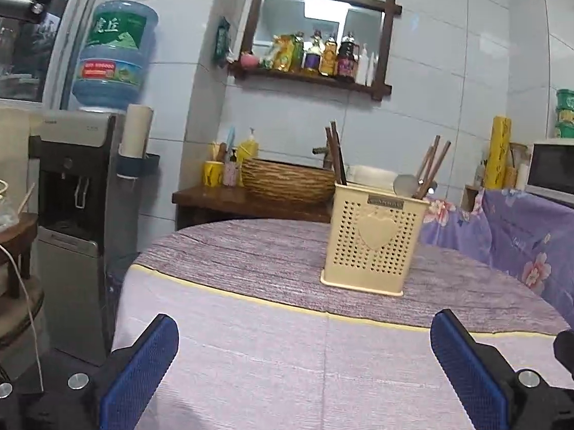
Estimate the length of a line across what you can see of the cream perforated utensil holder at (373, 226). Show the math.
Actual size ≈ 12.8 cm
Opposite edges: (330, 233), (414, 248)
Apparent size = √((414 − 330)² + (248 − 233)²) = 85 px
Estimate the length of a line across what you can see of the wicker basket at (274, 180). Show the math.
Actual size ≈ 13.0 cm
Opposite edges: (285, 200), (289, 163)
Apparent size = √((289 − 285)² + (200 − 163)²) = 37 px
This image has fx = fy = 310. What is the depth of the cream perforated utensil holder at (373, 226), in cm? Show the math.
Depth = focal length × actual size / apparent size = 310 × 12.8 / 85 = 46.7 cm
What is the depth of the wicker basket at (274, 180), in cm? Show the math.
Depth = focal length × actual size / apparent size = 310 × 13.0 / 37 = 108.9 cm
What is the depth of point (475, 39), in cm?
129.3
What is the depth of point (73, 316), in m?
0.885
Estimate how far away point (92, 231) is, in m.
0.847
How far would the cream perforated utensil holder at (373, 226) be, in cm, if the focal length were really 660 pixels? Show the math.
Depth = focal length × actual size / apparent size = 660 × 12.8 / 85 = 99.4 cm
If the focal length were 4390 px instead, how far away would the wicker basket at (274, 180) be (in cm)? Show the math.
Depth = focal length × actual size / apparent size = 4390 × 13.0 / 37 = 1542.4 cm
